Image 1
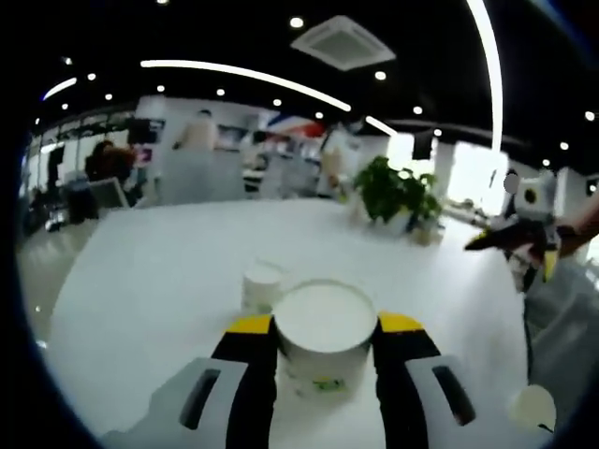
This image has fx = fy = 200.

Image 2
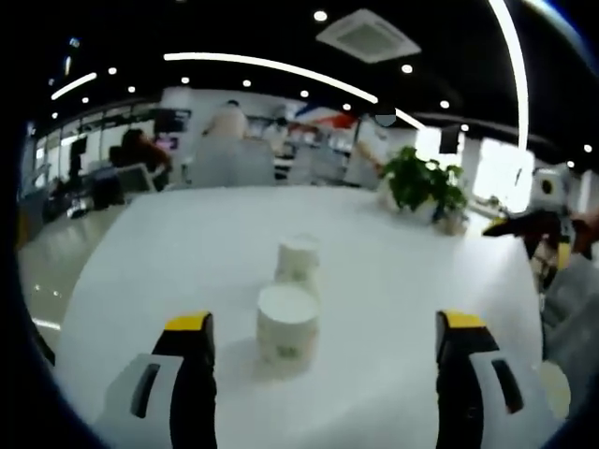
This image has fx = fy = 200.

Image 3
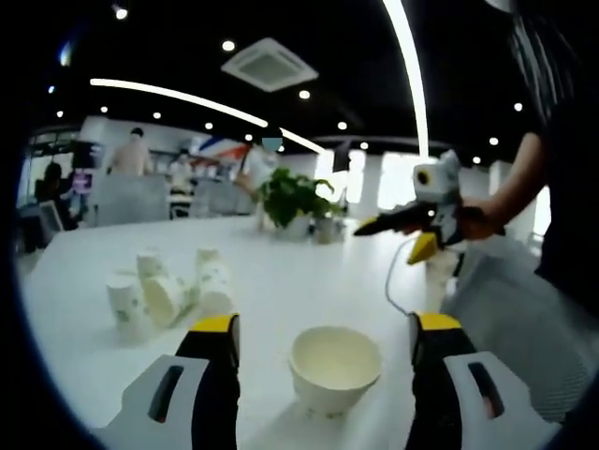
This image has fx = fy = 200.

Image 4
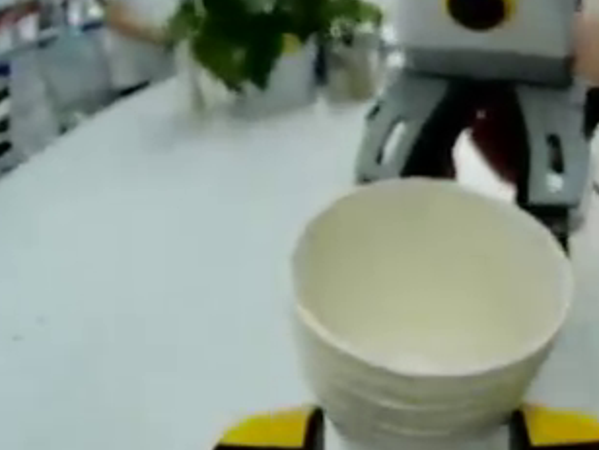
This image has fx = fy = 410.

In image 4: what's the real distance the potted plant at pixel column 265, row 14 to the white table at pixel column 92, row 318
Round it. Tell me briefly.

Straight line: 49 centimeters.

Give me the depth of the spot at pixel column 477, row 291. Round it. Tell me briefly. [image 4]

It's 12 centimeters away.

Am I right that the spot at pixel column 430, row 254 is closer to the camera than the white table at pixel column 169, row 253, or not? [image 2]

Nope.

